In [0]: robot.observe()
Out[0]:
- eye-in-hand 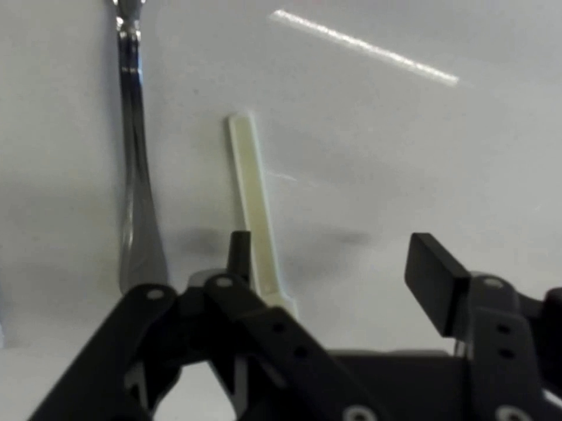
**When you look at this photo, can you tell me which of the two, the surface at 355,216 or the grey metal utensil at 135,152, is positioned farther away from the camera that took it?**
the surface at 355,216

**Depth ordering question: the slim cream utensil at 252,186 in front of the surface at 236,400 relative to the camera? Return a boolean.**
false

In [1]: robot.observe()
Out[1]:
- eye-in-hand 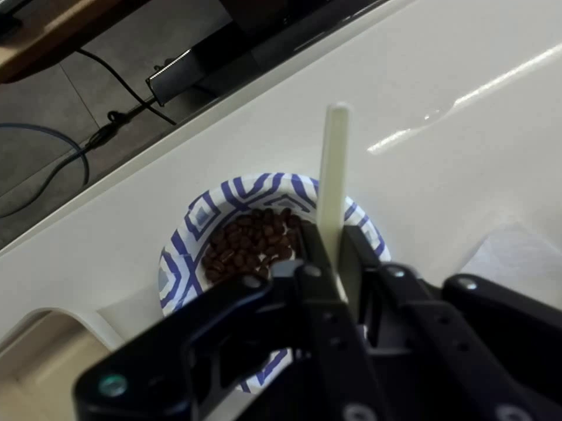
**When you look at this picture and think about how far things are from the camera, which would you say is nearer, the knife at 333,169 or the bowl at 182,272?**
the knife

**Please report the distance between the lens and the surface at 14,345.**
11.2 in

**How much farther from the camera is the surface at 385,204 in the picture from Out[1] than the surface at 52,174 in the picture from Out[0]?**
5.7 in

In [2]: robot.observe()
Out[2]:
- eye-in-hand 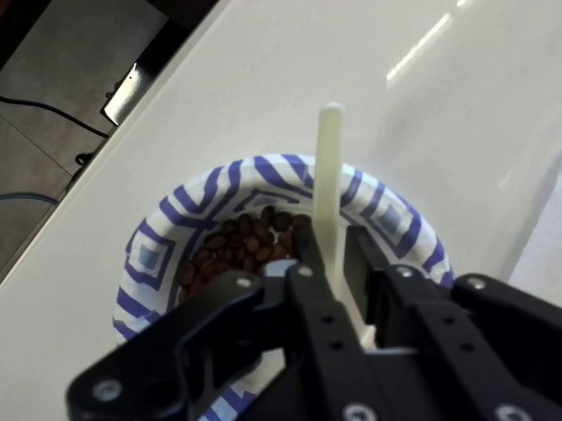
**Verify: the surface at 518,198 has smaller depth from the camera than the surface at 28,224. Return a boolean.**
true

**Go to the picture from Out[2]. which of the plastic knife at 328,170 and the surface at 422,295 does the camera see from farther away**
the plastic knife at 328,170

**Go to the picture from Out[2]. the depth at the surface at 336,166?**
6.3 in

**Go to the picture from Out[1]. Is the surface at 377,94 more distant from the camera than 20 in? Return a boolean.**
false

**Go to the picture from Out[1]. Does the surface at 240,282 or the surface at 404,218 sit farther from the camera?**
the surface at 404,218

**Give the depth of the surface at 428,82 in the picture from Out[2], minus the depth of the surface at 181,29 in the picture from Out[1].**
-35.0 in

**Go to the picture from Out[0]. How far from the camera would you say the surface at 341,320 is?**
8.3 in

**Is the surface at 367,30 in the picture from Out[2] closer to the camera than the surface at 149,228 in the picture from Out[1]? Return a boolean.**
true

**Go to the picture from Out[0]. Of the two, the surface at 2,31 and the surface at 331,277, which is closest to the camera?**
the surface at 2,31

